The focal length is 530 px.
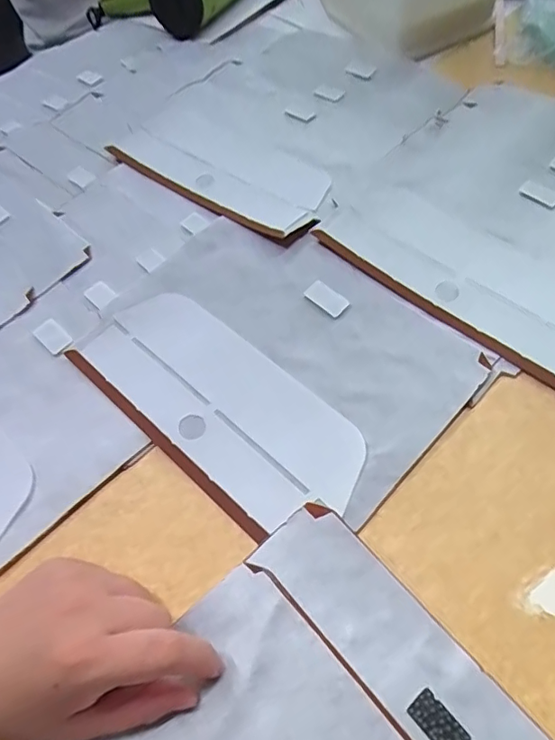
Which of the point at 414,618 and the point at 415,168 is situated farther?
the point at 415,168

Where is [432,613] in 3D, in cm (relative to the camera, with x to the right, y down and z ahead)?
(8.7, 13.6, 29.6)

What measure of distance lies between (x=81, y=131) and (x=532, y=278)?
1.806 feet

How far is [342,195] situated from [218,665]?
0.362 m

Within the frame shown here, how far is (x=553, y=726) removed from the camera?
261mm

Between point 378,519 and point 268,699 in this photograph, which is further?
point 378,519

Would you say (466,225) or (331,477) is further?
(466,225)

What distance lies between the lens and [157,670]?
9.84 inches

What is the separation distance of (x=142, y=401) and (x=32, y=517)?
10.0 centimetres

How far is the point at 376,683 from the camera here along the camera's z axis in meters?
0.278

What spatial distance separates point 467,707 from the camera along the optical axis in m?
0.267

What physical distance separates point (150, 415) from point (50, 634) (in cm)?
14.7

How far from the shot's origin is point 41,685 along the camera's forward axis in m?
0.242

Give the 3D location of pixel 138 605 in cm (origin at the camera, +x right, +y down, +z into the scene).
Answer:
(-7.2, 12.3, 27.5)

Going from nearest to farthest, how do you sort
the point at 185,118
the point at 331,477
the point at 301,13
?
the point at 331,477 → the point at 185,118 → the point at 301,13

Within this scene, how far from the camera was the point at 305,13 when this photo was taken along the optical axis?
693 mm

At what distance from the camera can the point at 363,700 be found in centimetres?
27.4

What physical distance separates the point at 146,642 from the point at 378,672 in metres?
0.124

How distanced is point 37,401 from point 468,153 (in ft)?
1.405

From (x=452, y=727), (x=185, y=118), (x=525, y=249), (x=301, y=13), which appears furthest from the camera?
(x=301, y=13)

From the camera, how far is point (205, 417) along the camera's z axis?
36.5 cm

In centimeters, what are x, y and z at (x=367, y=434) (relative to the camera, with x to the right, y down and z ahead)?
(5.9, 4.2, 34.8)

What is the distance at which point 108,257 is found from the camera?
0.461 meters
